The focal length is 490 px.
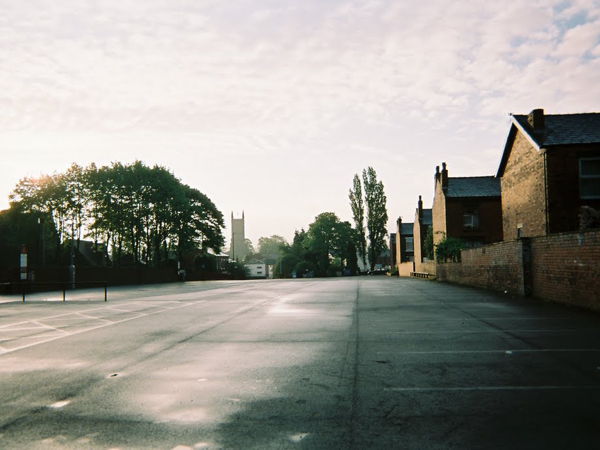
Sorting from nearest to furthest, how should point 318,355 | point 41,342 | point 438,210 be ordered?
point 318,355 → point 41,342 → point 438,210

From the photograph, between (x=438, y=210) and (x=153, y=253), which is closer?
(x=438, y=210)

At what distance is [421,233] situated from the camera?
6118 cm

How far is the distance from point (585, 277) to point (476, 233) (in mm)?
32427

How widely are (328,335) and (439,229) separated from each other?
133 feet

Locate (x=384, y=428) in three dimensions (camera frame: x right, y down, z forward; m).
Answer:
(0.72, 1.73, 4.15)

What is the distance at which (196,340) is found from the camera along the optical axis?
9.14 metres

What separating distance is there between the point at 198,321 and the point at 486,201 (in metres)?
37.5

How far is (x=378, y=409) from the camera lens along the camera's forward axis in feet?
15.4

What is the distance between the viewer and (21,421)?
4428 millimetres

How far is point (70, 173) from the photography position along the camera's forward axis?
197ft

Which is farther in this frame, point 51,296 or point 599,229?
point 51,296

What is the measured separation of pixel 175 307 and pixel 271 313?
4341mm

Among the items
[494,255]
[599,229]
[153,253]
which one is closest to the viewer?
[599,229]

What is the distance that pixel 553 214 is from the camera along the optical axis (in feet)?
72.2

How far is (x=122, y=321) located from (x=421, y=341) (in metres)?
8.05

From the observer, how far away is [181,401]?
16.5 ft

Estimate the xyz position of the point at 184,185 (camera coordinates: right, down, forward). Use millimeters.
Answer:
(-16179, -5457, 67613)

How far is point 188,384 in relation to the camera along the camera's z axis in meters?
5.80

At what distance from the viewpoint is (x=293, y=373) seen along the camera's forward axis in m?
6.28

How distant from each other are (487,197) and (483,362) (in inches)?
1581

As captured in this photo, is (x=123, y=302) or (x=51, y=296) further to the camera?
(x=51, y=296)

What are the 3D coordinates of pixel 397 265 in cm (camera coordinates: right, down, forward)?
(1533, 635, 7672)
